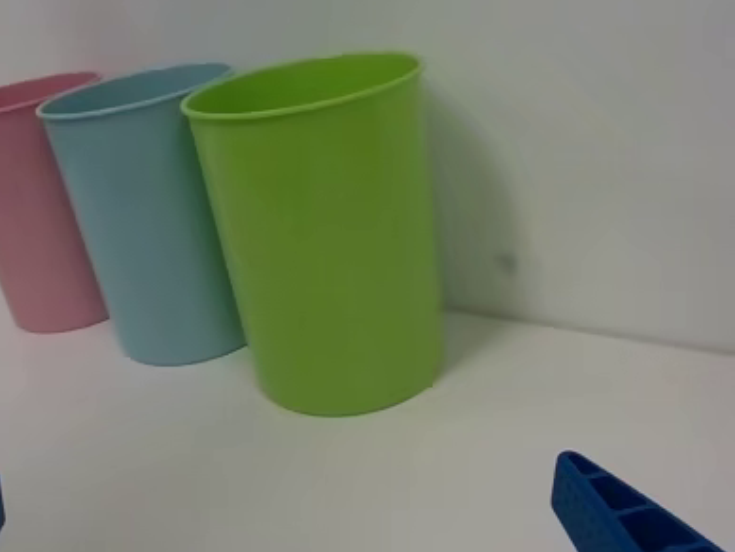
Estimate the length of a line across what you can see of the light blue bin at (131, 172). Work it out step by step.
Physical size ≈ 26.0 cm
Edges: (133, 75), (147, 362)
Apparent size = √((147 − 133)² + (362 − 75)²) = 287 px
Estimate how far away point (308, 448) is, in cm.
50.3
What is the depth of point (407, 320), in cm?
50.9
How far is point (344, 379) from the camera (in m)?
0.51
